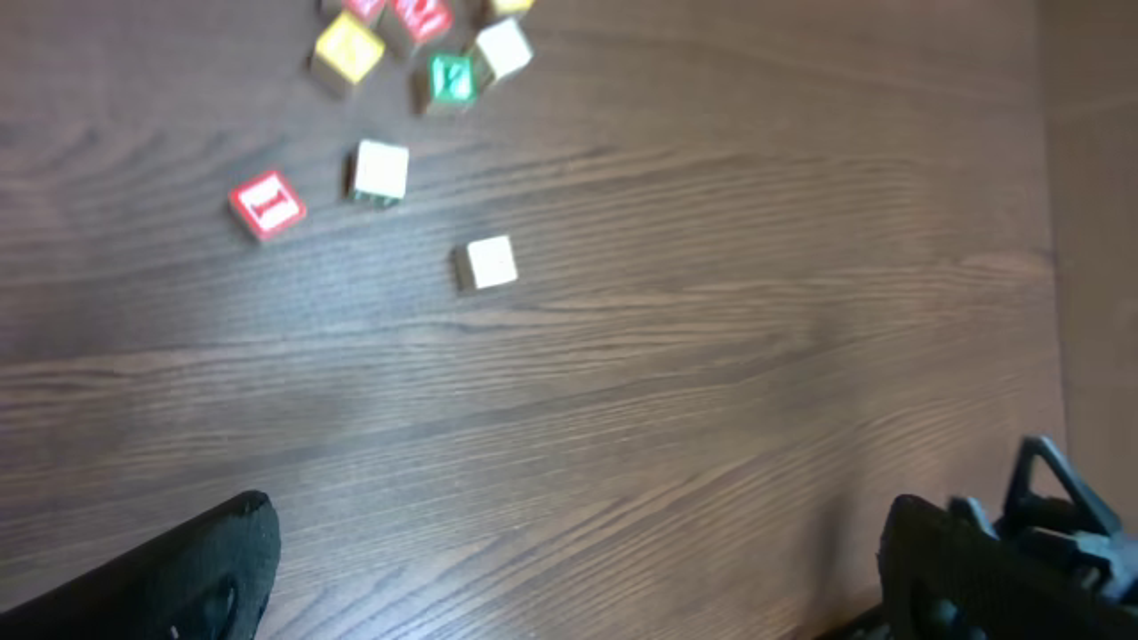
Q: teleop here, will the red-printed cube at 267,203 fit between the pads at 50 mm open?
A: yes
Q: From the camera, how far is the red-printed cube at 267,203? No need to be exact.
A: approx. 319 mm
